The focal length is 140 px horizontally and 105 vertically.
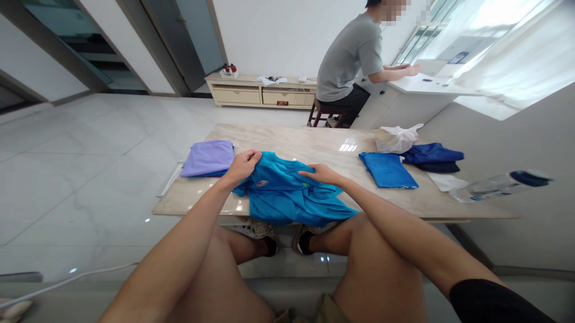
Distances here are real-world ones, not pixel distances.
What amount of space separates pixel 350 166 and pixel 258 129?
58.2 centimetres

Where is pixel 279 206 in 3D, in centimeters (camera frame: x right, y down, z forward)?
(-2.1, 20.1, 48.0)

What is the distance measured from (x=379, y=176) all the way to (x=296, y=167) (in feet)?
1.250

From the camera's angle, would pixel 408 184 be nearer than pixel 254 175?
No

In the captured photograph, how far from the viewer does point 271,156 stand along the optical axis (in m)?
0.408

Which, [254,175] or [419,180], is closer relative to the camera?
[254,175]

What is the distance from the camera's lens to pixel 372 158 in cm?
67.5

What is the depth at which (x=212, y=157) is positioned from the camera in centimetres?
60.4

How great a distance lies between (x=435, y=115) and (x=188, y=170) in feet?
4.880

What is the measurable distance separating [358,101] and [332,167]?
976 mm

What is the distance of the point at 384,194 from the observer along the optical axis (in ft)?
1.833

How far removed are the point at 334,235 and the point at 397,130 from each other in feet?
2.216

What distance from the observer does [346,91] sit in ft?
3.503

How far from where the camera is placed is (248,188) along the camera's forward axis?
0.518 metres

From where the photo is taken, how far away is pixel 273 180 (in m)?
0.459

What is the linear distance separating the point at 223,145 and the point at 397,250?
694 mm

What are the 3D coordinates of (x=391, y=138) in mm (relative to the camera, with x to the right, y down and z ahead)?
(505, -149, 666)

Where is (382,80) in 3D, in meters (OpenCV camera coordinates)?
(0.631, -0.701, 0.904)

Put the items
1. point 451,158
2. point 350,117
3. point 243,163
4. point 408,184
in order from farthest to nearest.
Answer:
1. point 350,117
2. point 451,158
3. point 408,184
4. point 243,163

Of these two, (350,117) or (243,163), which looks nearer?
(243,163)

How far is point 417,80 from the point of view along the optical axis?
3.163 feet

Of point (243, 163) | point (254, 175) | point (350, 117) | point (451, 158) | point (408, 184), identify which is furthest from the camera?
point (350, 117)

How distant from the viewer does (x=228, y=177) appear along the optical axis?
324 mm
